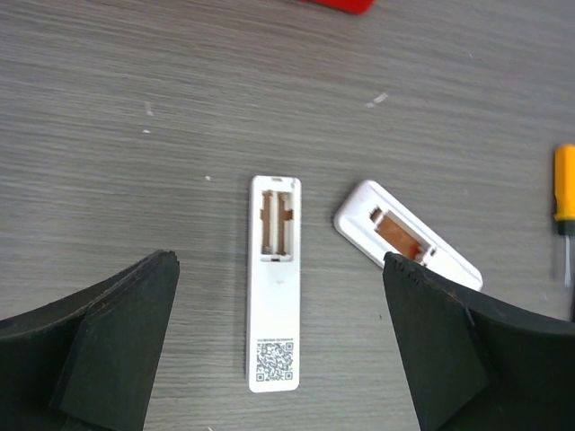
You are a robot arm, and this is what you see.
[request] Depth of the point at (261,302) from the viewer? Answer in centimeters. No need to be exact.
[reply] approx. 24 cm
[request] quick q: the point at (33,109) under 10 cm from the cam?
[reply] no
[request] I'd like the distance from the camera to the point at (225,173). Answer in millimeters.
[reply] approx. 266 mm
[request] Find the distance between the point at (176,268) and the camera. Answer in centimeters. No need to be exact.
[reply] approx. 15 cm
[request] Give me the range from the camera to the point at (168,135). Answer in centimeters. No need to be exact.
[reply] approx. 26 cm
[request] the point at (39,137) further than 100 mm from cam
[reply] yes
